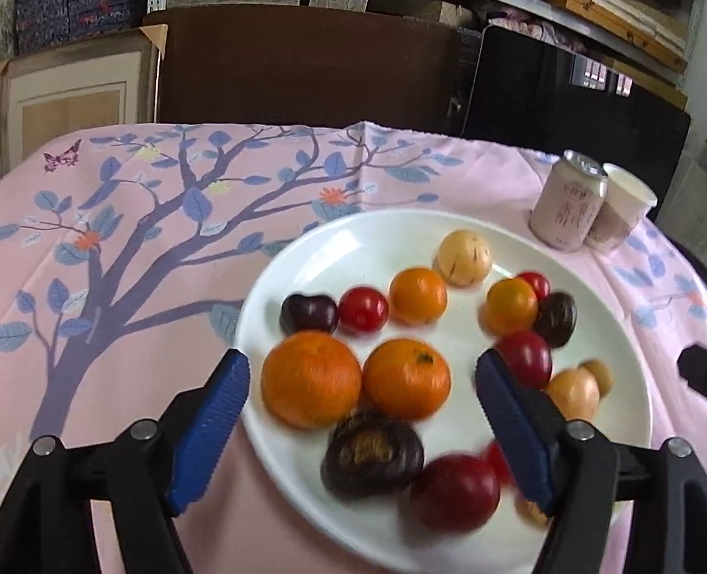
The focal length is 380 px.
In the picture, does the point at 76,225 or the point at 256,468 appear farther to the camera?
the point at 76,225

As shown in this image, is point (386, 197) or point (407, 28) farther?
point (407, 28)

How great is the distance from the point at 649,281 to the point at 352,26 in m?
0.912

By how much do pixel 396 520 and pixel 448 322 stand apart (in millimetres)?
138

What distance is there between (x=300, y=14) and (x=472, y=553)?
107.4 centimetres

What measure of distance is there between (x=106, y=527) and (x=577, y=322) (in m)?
0.325

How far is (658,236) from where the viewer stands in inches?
15.22

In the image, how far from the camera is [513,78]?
33.23 inches

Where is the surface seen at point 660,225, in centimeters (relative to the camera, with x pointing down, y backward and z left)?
(-23.4, -117.7, -130.5)

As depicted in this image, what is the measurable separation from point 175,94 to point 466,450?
1.067 metres

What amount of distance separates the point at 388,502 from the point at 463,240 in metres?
0.183

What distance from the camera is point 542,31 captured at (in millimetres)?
852

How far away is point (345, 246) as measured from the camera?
0.257 metres

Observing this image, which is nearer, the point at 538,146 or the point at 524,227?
the point at 524,227

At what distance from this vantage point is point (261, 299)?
201mm

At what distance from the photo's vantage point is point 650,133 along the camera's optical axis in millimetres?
943

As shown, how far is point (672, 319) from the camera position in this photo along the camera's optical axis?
277 mm

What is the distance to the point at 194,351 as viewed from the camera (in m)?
0.203

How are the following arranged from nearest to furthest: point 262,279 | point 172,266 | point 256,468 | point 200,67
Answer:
point 256,468
point 262,279
point 172,266
point 200,67

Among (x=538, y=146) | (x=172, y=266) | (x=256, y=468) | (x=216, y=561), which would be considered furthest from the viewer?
(x=538, y=146)

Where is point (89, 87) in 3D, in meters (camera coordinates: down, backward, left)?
(-0.541, -0.742, 0.753)

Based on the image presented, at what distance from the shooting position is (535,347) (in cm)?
18.8

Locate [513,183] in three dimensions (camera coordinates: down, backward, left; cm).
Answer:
(-13.1, -43.4, -20.6)
